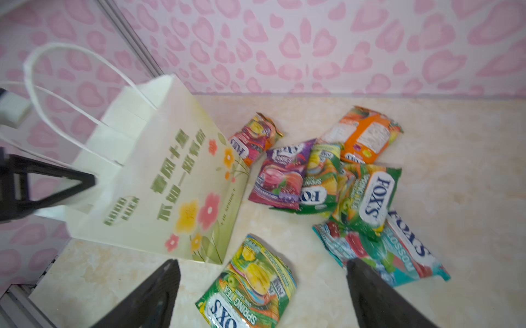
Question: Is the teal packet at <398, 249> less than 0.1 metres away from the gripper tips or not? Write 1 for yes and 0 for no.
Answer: 0

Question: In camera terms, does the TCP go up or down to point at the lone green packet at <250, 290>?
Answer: down

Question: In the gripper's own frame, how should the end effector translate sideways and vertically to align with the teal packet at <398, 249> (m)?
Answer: 0.207 to the right / 0.144 down

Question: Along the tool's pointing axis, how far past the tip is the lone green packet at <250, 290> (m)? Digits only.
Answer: 0.132

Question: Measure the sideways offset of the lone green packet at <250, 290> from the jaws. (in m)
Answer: 0.020 to the left

